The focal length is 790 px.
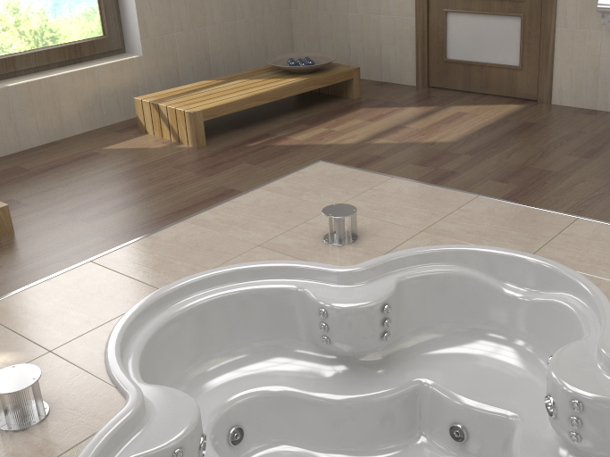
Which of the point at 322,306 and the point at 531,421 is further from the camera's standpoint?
the point at 322,306

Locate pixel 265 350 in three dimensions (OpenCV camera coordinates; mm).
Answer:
(-158, 494, 3242)

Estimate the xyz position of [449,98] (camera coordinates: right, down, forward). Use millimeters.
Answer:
(1006, -903, 5444)

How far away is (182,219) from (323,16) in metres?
3.04

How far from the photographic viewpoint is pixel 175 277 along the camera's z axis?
3.17 m

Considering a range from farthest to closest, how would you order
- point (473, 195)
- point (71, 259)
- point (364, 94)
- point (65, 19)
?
point (364, 94)
point (65, 19)
point (473, 195)
point (71, 259)

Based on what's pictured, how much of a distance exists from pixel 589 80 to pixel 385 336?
9.07ft

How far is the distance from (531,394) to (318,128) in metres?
2.50

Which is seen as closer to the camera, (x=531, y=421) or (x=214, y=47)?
(x=531, y=421)

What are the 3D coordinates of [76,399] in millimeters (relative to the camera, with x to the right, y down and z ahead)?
(-690, 517, 2451)

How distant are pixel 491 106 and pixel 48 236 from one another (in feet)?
9.76

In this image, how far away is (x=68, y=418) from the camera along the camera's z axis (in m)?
2.37

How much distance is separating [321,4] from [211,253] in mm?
3403

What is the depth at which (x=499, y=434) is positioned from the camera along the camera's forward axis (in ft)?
9.49

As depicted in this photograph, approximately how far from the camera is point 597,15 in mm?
4760

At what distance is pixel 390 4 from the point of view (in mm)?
5728

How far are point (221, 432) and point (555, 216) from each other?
171 centimetres

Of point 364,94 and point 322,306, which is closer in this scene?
point 322,306

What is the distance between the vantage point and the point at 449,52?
558cm

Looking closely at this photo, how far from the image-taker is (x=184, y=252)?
3.38 m

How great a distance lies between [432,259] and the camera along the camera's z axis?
10.5ft

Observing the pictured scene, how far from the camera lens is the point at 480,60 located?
5.44m

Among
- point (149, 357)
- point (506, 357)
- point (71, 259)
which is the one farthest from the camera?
point (71, 259)
